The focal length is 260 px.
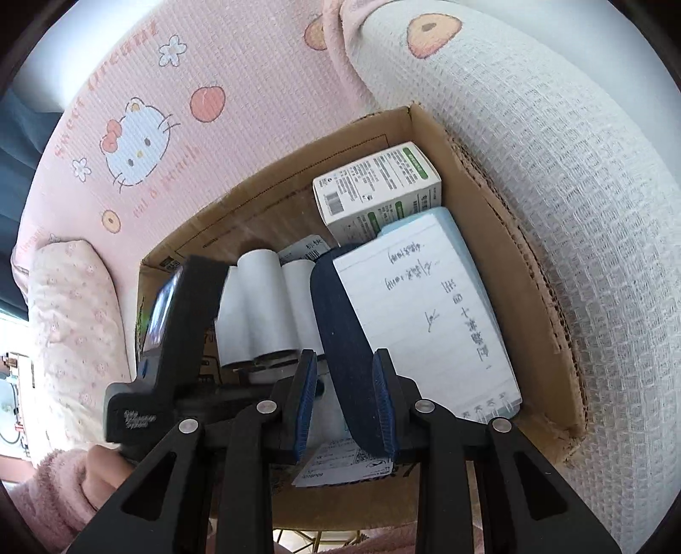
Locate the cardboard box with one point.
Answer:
[531,273]

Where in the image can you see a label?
(307, 248)

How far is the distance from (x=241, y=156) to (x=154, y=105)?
0.613ft

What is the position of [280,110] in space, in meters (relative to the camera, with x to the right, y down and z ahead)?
(-0.092, -0.257, 0.317)

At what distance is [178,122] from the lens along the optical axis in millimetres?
294

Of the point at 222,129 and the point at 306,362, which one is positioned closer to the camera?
the point at 306,362

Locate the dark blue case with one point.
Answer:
[340, 315]

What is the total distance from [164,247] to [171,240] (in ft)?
0.043

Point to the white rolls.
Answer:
(264,307)

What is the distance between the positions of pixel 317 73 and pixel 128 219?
1.445 ft

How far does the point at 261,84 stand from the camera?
284 mm

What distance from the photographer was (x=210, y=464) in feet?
0.209

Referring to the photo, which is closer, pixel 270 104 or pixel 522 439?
pixel 522 439

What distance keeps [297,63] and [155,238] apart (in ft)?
1.379

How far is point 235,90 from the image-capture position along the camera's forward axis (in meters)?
0.283

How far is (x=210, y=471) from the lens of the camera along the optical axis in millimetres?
62

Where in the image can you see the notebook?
(425, 315)

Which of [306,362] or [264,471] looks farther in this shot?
[306,362]

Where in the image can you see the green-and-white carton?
(374, 188)

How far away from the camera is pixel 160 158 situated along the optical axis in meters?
0.325

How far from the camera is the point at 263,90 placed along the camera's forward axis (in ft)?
0.956

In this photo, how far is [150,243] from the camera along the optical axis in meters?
0.439

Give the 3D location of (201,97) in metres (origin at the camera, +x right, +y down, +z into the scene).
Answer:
(-0.212, -0.281, 0.276)
